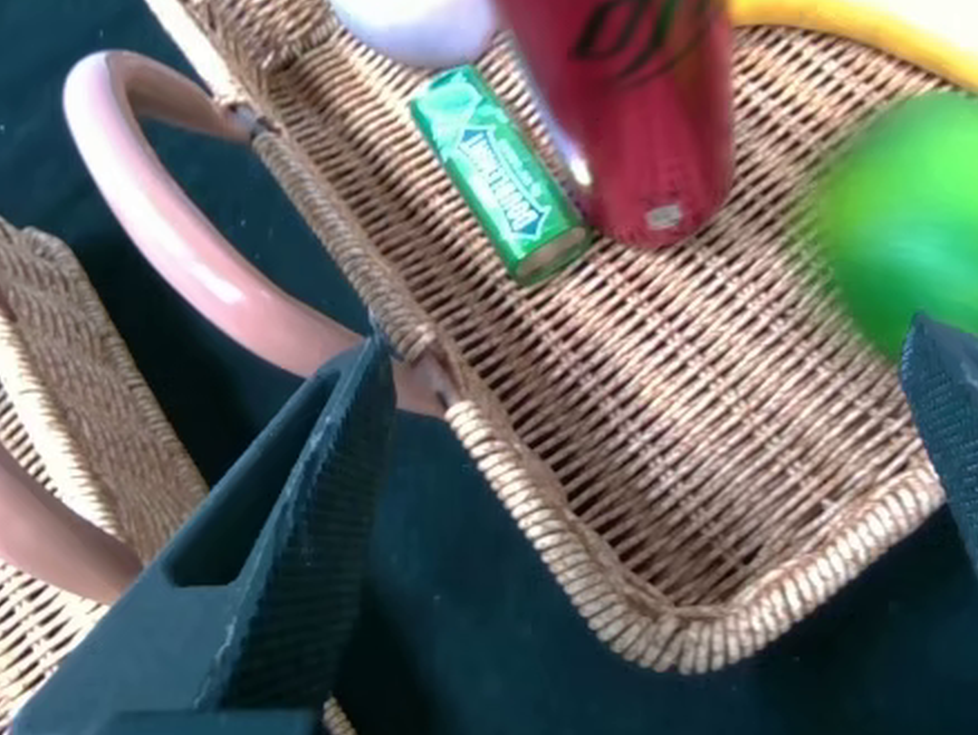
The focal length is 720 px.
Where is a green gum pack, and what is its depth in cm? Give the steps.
Position in the image: (492, 175)
Edges: (462, 194), (532, 150)
Span in pixels = √((532 - 462)² + (194 - 150)²) = 83 px
Actual span ≈ 2.6 cm
Depth = focal length · actual span / span in pixels = 720 · 2.6 / 83 = 22.6 cm
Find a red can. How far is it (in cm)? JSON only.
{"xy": [626, 99], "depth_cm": 16.6}
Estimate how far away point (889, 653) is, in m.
0.204
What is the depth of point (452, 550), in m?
0.227
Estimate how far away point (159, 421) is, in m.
0.239
